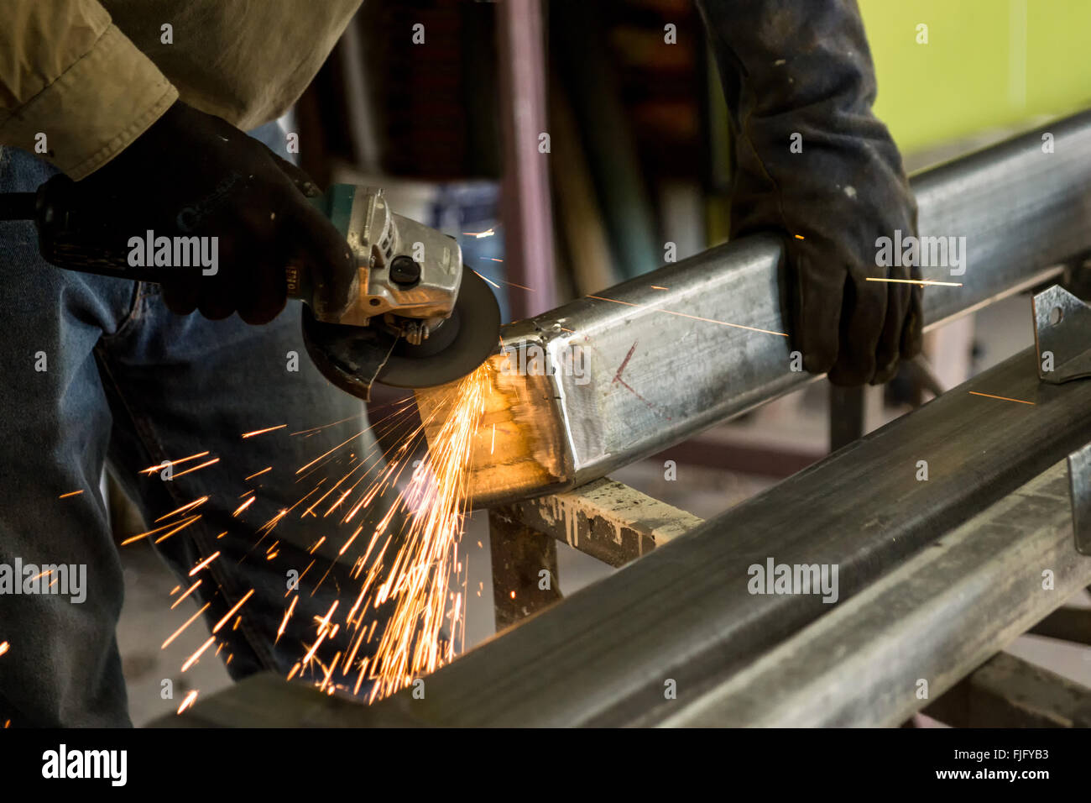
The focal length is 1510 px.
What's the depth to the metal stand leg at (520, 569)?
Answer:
~40.0 in
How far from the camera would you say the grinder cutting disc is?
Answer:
~39.5 in
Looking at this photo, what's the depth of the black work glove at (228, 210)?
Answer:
~36.4 in
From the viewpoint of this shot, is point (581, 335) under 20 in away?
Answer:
no
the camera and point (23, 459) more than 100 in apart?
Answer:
no
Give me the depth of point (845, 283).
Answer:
~41.5 in
